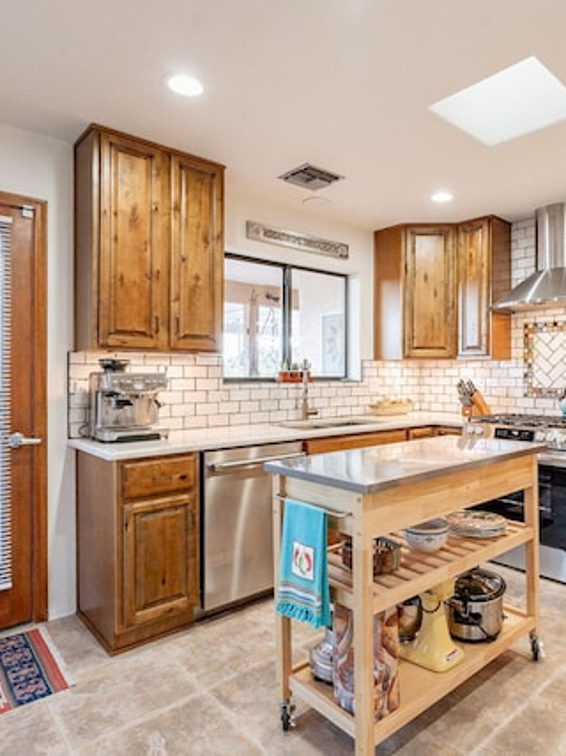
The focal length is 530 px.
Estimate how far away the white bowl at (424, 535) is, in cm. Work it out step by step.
Endpoints: (406, 543), (449, 529)
True size ≈ 17.8 cm
Size in the image = √((449 − 406)² + (543 − 529)²) = 45 px
Depth = focal length × true size / size in the image = 530 × 17.8 / 45 = 209.6 cm
